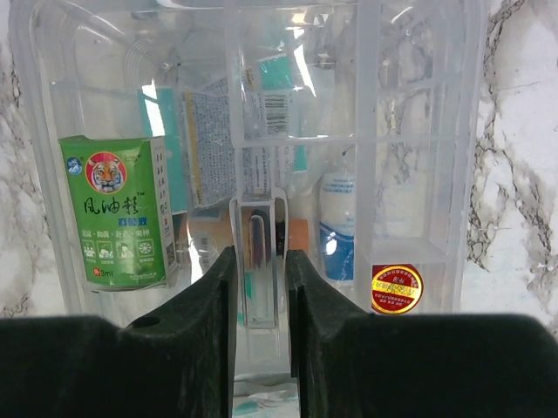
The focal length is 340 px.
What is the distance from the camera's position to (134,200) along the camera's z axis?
4.94 inches

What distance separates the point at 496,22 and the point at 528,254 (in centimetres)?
18.3

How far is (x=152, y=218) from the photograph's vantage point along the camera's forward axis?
13.0cm

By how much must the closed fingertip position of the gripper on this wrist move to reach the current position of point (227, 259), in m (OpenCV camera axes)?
(-0.013, 0.000, -0.024)

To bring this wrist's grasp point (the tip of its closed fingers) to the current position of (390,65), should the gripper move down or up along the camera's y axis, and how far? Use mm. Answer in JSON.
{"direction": "up", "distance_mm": 124}

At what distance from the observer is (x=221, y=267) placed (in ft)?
0.377

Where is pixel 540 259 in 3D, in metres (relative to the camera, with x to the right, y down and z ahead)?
(0.217, 0.041, 0.283)

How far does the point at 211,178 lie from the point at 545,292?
0.294 m

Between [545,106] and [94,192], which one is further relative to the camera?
[545,106]

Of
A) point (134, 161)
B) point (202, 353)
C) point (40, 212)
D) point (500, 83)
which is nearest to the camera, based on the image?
point (202, 353)

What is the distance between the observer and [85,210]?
12.6cm

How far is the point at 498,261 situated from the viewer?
283mm

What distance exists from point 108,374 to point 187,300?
0.162ft

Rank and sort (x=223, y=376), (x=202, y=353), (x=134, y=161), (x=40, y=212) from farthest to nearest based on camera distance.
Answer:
(x=40, y=212)
(x=134, y=161)
(x=223, y=376)
(x=202, y=353)

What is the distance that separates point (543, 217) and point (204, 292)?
0.296 meters

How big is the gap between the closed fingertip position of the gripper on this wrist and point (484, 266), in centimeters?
22.5

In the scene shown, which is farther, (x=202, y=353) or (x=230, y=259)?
(x=230, y=259)

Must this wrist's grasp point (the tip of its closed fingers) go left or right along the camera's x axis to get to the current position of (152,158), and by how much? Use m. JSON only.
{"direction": "left", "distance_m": 0.041}

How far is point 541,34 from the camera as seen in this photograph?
0.798 ft

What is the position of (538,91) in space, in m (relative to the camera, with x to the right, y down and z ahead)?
(0.192, -0.089, 0.252)

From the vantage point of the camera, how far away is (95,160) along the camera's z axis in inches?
4.77

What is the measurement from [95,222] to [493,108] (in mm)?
274

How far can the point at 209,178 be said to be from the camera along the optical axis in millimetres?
228

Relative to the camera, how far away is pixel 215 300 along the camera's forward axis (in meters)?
0.089

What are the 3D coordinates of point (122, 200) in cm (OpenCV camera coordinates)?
(-5.8, -0.4, 12.5)

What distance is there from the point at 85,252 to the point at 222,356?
7.2 cm

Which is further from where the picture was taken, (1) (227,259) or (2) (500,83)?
(2) (500,83)
